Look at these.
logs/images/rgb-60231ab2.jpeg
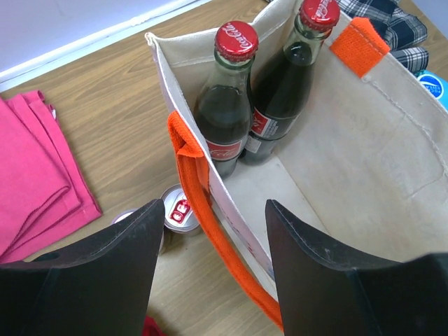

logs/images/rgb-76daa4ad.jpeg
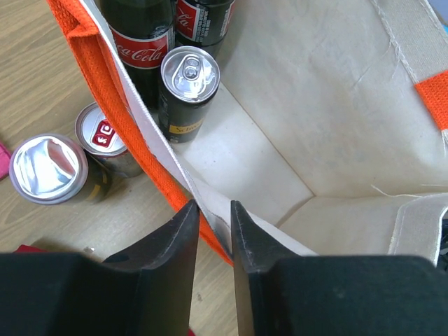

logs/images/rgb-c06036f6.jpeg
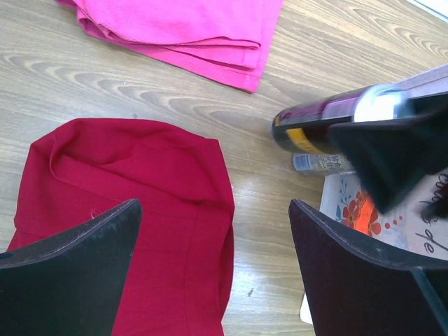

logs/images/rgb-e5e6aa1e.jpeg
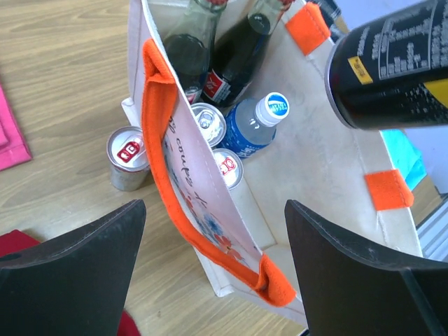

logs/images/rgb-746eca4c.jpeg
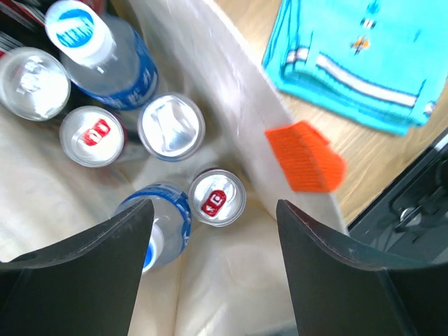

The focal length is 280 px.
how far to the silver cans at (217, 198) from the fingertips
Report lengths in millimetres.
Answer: 95
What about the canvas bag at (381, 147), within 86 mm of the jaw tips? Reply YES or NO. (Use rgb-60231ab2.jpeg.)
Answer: NO
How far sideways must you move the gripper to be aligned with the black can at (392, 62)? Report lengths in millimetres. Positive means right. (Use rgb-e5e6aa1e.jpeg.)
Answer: 75
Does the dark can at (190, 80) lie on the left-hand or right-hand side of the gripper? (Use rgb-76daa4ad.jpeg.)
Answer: left
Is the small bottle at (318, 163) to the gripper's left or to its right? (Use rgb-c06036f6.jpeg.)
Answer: right
